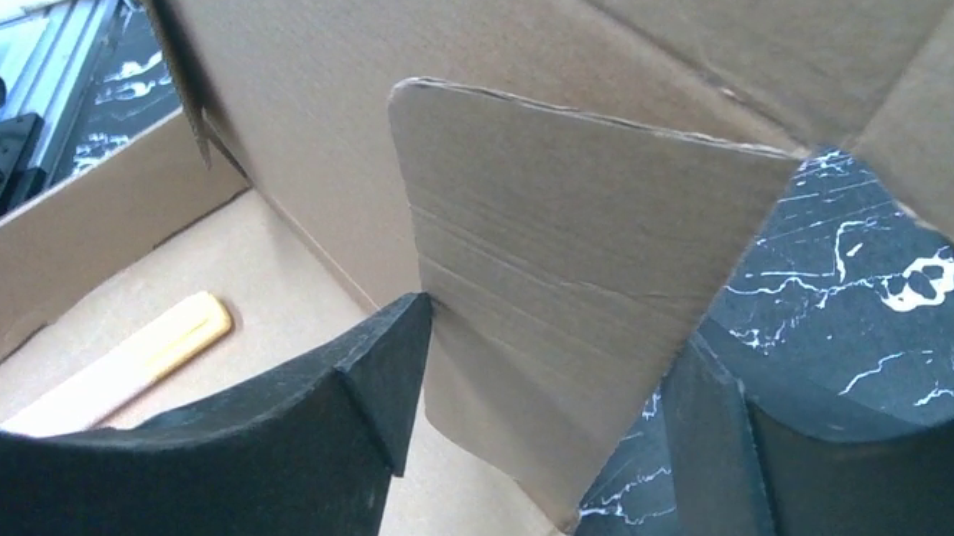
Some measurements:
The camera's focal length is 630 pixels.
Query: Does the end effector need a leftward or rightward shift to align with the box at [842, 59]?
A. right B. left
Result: A
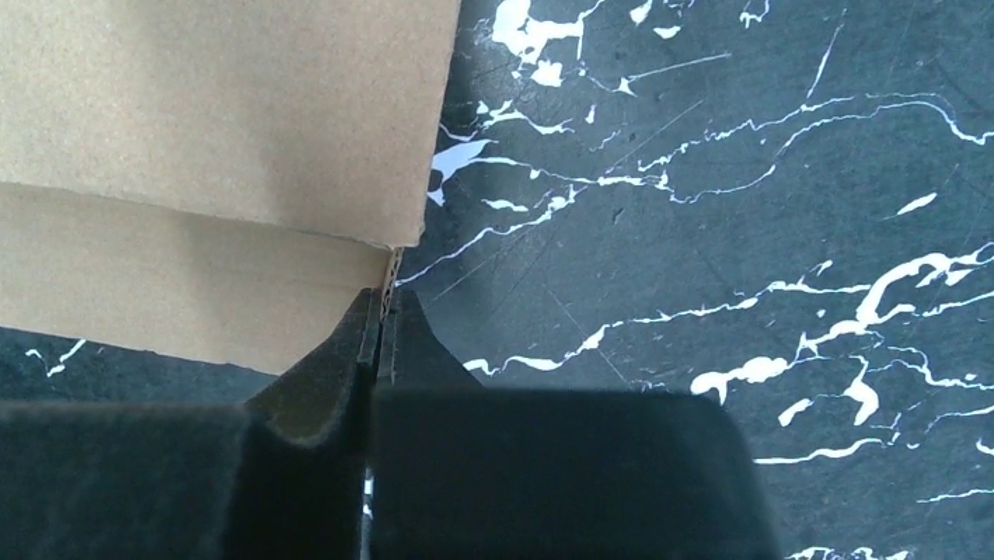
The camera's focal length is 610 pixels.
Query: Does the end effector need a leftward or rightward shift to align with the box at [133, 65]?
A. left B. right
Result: A
